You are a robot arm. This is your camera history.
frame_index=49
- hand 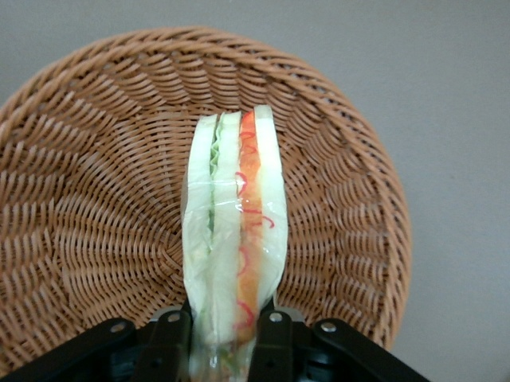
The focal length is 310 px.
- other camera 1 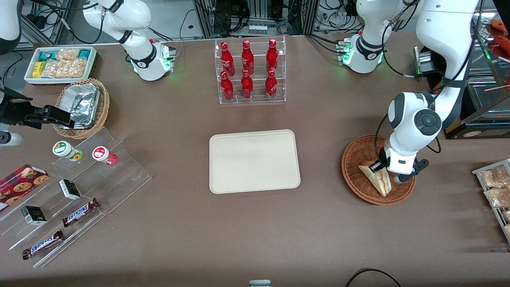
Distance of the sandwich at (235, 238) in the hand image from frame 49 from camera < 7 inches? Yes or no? yes
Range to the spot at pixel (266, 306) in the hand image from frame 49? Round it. Roughly 5 inches from the viewpoint.
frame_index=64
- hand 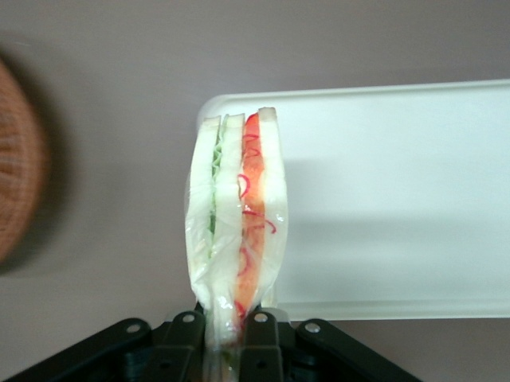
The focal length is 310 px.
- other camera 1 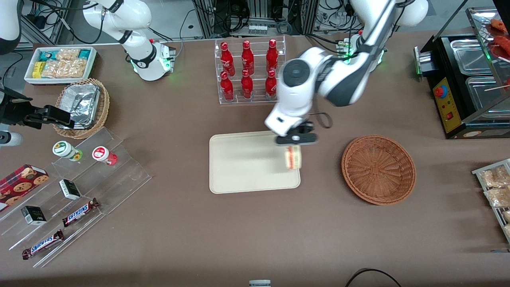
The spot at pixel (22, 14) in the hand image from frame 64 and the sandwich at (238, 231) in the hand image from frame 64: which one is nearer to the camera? The sandwich at (238, 231) in the hand image from frame 64 is closer to the camera.
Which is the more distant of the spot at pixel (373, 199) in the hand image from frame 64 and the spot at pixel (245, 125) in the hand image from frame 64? That's the spot at pixel (373, 199) in the hand image from frame 64.
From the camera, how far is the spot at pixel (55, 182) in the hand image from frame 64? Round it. That's 15 inches.
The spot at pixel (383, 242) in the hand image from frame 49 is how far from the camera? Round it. It's about 8 inches away.
